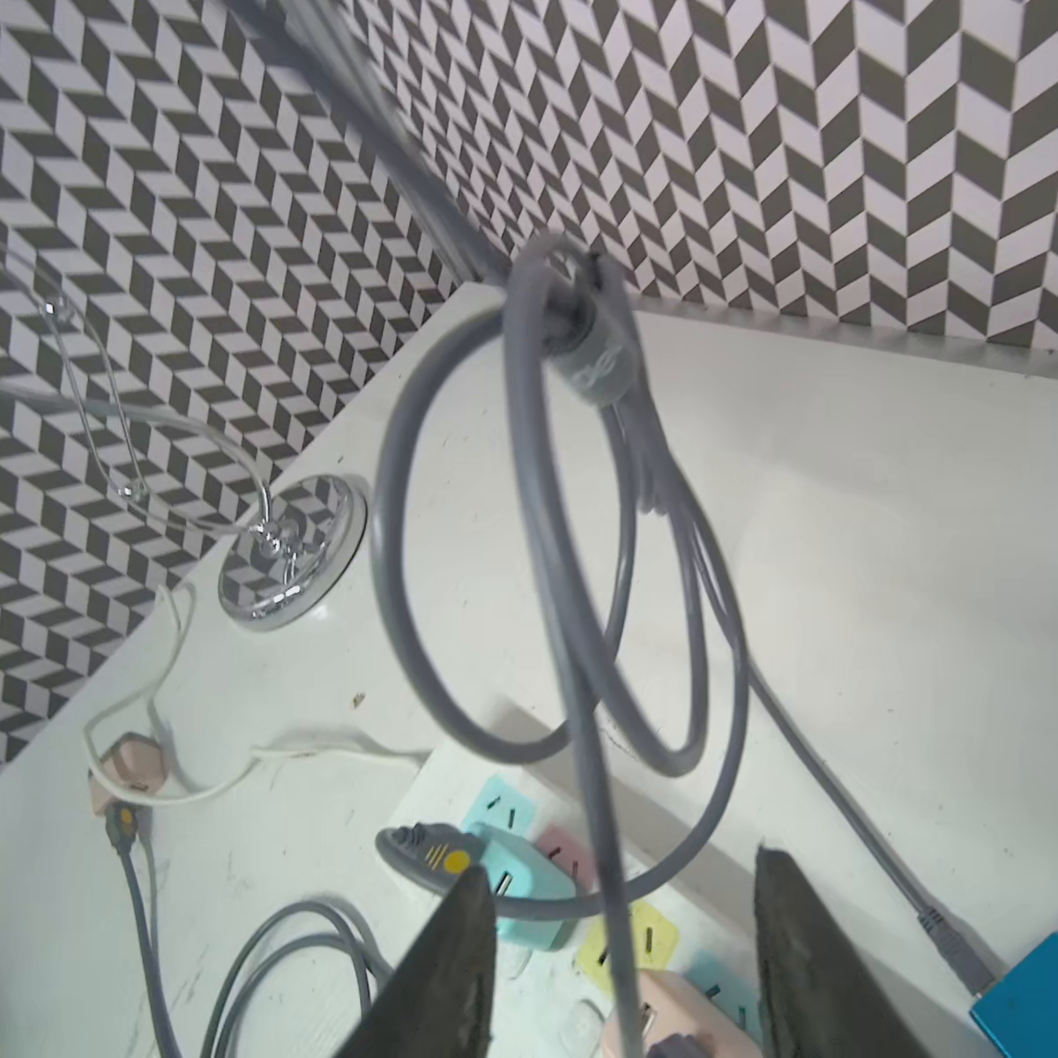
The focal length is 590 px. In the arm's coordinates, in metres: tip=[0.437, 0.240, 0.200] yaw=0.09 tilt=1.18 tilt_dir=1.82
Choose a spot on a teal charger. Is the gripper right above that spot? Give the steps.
Teal charger: at (521, 872)
Spot straight below the gripper: (767, 1002)
Error right in the image: about -0.084 m
Error up in the image: about 0.038 m
Image right, in the arm's axes = (cos(yaw), sin(yaw)) = (cos(0.09), sin(0.09)) = (0.996, 0.090)
Image up, in the arm's axes = (-sin(yaw), cos(yaw)) = (-0.090, 0.996)
Move = error right * image right + error up * image up = -0.084 * (0.996, 0.090) + 0.038 * (-0.090, 0.996) = (-0.087, 0.030) m
New position = tip + move = (0.437, 0.240) + (-0.087, 0.030) = (0.350, 0.270) m
Distance to move = sqrt((-0.087)^2 + 0.030^2) = 0.092 m
Lined up (within 0.02 m)? 0.092 >= 0.02, so no
